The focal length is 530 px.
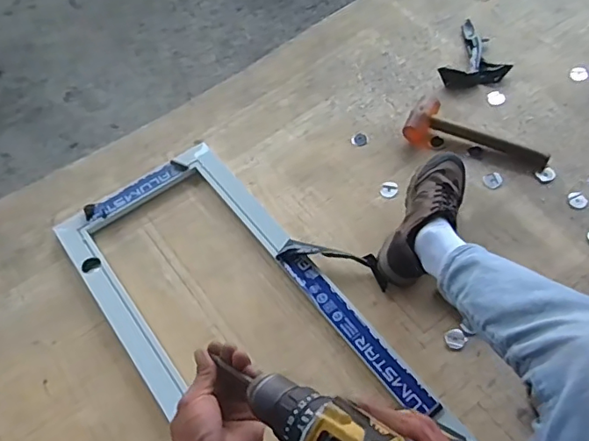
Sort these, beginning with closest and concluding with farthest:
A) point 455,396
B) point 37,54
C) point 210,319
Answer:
point 455,396, point 210,319, point 37,54

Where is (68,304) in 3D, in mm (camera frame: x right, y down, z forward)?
(-390, 153, 994)

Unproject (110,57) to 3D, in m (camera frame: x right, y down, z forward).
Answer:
(-0.432, -0.388, 1.404)

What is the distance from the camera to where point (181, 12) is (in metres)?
1.458

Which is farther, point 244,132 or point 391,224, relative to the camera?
point 244,132

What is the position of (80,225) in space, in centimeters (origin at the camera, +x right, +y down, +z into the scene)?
(-39.0, 1.5, 106.5)

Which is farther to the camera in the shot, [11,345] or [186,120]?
[186,120]

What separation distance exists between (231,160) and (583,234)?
70.0 cm

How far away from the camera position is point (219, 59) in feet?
4.330

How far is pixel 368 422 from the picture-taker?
364 millimetres

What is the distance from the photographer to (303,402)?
0.393 m

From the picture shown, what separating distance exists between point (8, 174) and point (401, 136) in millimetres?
838

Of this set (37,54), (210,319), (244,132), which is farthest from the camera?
(37,54)

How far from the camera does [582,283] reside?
31.67 inches

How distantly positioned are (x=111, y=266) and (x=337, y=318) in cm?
43.4

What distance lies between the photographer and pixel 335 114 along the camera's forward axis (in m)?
1.142

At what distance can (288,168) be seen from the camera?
3.556 feet

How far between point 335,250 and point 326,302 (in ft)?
0.328

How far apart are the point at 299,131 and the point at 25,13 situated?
91.6 cm

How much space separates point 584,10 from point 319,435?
1.249 metres

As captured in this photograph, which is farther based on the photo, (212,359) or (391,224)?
(391,224)

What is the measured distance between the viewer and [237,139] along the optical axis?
1.164 metres

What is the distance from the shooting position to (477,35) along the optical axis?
1.200m
